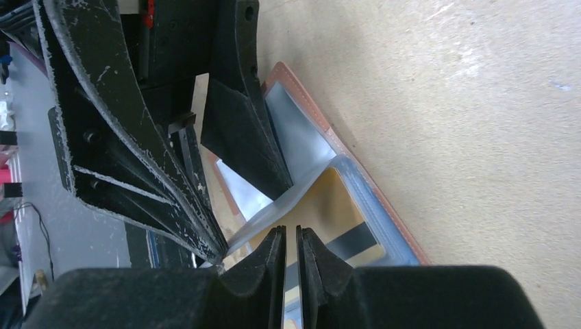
| farther of pixel x=475, y=20 and pixel x=172, y=259 | pixel x=172, y=259 |
| farther of pixel x=244, y=151 and pixel x=150, y=136 | pixel x=244, y=151 |
| farther of pixel x=62, y=88 and pixel x=386, y=140 | pixel x=386, y=140 |
| Euclidean pixel x=244, y=151–pixel x=150, y=136 | 2.8 in |
